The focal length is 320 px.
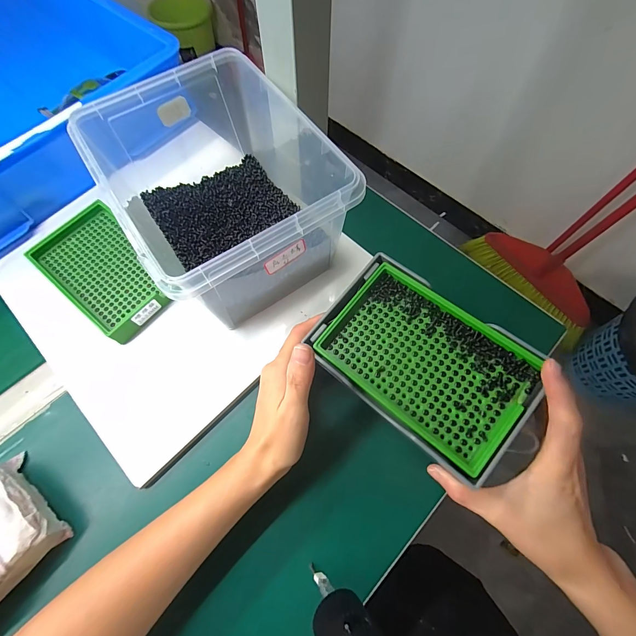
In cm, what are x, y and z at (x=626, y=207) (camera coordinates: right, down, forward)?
(64.0, -23.0, 67.0)

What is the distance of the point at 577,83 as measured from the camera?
717 millimetres

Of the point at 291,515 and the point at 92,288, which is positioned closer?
the point at 291,515

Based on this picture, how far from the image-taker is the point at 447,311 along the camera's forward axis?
246 mm

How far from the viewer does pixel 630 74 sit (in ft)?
2.12

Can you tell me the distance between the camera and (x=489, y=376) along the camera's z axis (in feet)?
0.75

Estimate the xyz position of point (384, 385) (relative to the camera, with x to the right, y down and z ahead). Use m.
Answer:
(0.049, 0.050, 0.239)

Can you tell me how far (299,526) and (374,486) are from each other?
0.222 feet

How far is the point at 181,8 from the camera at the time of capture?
1.24m

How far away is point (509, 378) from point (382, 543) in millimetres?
160

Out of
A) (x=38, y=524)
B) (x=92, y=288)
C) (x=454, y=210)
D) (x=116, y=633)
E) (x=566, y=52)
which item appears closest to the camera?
(x=116, y=633)

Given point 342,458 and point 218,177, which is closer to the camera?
point 342,458

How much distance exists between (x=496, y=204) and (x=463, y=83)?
1.142 ft

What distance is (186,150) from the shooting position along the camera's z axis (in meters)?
0.40

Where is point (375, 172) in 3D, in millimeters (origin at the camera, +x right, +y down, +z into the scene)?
(218, -556, 1230)

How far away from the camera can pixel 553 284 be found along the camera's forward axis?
85.3 cm

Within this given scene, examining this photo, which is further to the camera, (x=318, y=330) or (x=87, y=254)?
(x=87, y=254)

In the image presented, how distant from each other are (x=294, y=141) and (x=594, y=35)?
2.595 ft

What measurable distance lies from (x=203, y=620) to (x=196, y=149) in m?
0.47

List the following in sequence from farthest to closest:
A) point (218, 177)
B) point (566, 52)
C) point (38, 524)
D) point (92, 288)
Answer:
1. point (566, 52)
2. point (218, 177)
3. point (92, 288)
4. point (38, 524)

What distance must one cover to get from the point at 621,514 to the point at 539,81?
3.711 ft

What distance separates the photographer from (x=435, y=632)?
0.30 meters

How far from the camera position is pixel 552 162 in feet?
2.72
